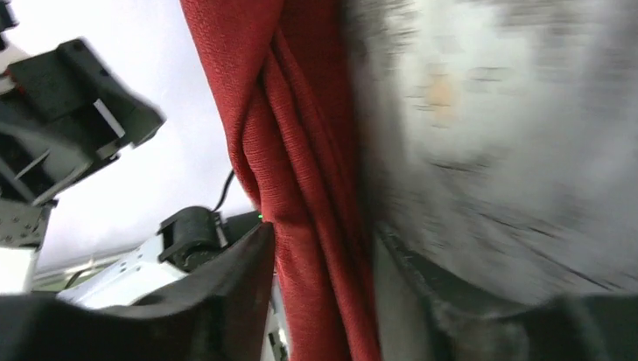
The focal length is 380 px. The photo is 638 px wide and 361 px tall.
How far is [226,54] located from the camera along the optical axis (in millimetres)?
128

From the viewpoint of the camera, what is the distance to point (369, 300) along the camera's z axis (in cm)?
15.1

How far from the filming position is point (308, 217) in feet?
0.481

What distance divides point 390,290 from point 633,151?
2.29 inches

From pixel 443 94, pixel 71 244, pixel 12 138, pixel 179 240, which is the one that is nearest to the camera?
pixel 443 94

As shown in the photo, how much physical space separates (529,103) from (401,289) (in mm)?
50

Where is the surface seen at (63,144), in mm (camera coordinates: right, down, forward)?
(-165, -23, 245)

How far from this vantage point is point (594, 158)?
0.070 m

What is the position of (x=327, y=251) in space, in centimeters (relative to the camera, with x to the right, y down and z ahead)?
(0.3, 2.7, 14.6)

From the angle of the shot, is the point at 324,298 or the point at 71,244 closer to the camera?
the point at 324,298

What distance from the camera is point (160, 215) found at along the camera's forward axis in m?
0.861

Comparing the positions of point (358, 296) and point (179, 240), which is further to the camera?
point (179, 240)

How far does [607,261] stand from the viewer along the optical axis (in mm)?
72

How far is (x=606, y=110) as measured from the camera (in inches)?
2.60

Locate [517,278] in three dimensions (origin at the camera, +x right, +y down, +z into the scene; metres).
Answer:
(0.052, 0.026, 0.097)

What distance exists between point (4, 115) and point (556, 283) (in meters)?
0.324

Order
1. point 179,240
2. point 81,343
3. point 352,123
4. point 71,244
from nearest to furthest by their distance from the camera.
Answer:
point 81,343 → point 352,123 → point 179,240 → point 71,244

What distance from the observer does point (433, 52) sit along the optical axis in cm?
11.0

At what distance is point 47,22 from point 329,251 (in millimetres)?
667

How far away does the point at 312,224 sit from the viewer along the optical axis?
0.480ft

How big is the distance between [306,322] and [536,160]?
0.109m

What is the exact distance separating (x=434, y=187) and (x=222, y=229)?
45.7 centimetres

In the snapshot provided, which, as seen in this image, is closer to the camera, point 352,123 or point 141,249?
point 352,123
